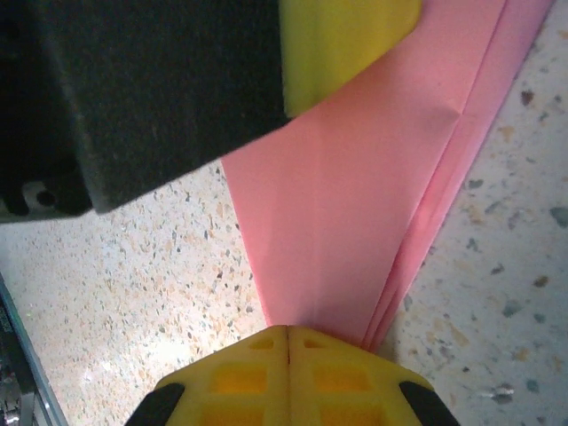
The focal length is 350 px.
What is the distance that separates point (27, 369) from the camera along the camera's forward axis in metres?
0.301

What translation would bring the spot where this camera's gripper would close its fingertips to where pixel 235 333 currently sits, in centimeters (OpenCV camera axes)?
(-1.8, 0.4, 2.1)

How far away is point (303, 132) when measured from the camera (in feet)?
0.291

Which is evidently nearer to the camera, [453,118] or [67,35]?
[67,35]

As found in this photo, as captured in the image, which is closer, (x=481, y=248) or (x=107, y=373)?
(x=481, y=248)

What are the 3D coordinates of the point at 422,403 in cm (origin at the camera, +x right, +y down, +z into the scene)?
(2.2, 3.1, 5.7)

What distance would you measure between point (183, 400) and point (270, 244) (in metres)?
0.049

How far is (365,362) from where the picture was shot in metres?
0.070

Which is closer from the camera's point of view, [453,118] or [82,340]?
[453,118]

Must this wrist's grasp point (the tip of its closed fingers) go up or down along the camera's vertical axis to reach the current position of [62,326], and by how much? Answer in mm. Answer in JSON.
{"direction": "down", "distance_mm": 40}

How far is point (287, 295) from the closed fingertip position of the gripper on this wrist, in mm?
13

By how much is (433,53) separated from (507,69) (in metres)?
0.013

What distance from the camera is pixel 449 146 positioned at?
0.221 feet

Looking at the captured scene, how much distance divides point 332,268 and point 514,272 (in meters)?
0.038

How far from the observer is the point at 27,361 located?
1.004ft

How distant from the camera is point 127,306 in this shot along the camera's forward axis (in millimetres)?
167

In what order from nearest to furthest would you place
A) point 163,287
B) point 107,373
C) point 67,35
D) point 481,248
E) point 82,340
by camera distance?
point 67,35 → point 481,248 → point 163,287 → point 107,373 → point 82,340

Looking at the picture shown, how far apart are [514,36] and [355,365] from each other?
6.8 cm

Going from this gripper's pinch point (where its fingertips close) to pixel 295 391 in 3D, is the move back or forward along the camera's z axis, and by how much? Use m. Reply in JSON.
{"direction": "back", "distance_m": 0.032}

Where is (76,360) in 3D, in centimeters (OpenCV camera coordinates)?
(-13.2, 9.2, 21.8)

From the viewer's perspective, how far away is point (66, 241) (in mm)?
223

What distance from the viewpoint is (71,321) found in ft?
0.728

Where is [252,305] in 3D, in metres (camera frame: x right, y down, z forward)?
(-0.010, 0.028, 0.108)

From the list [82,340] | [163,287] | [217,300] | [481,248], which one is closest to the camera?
[481,248]

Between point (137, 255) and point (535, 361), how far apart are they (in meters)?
0.148

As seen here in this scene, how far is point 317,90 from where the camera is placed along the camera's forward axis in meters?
0.051

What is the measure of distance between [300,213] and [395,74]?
0.129 ft
